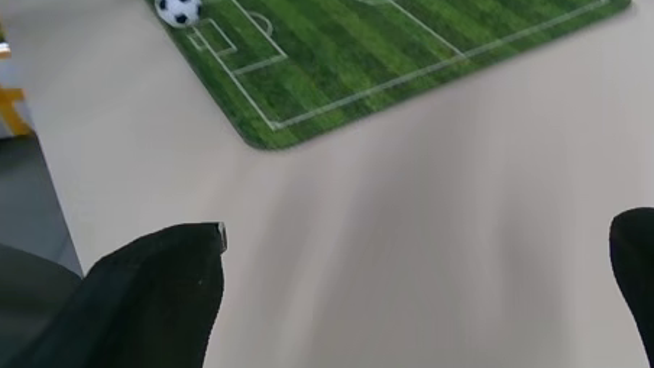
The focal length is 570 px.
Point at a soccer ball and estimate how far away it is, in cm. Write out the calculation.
Location: (178, 5)
Opposite edges: (155, 5), (200, 5)
Span in the image = 200 − 155 = 45 px
Physical span ≈ 2.4 cm
Distance = focal length × physical span / span in the image = 570 × 2.4 / 45 = 30.4 cm
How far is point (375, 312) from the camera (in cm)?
18.6
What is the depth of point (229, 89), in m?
0.27
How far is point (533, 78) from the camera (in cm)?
27.8
